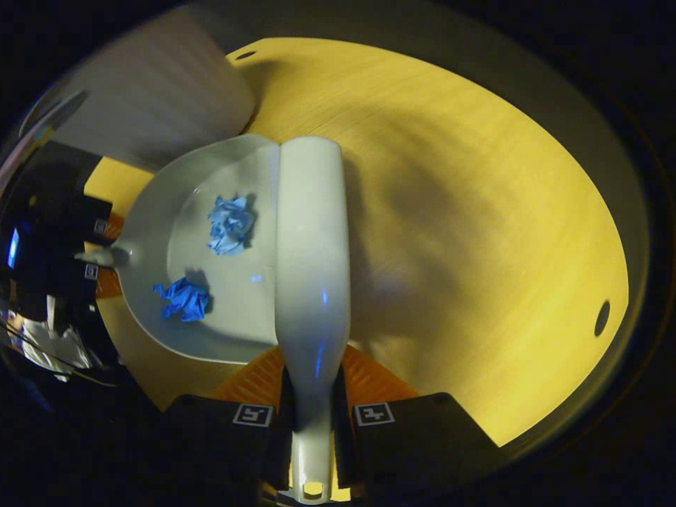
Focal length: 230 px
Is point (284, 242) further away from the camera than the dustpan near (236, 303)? no
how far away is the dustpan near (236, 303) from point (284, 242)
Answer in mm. Best guess: 141 mm.
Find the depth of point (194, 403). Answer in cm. Depth: 5.4 cm.
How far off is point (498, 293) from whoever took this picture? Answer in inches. Looks like 6.9 in.
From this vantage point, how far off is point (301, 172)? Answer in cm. The depth is 10.8 cm.
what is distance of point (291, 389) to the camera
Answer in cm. Roughly 8.8 cm from the viewpoint.
